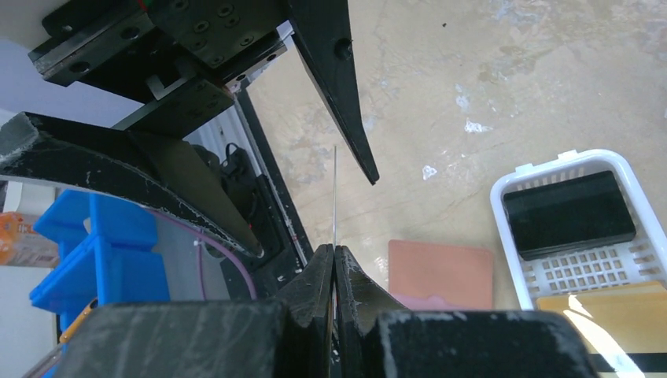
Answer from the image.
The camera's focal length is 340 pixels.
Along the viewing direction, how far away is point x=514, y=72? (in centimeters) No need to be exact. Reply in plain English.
The camera sees point x=514, y=72 at a depth of 37cm.

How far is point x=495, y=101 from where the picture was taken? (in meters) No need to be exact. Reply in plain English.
Point x=495, y=101 is at a depth of 0.37m.

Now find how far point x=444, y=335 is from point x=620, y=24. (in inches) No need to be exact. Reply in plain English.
From point x=620, y=24 to point x=444, y=335 it is 17in.

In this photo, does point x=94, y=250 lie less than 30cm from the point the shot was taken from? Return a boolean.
False

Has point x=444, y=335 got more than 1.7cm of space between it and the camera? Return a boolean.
True

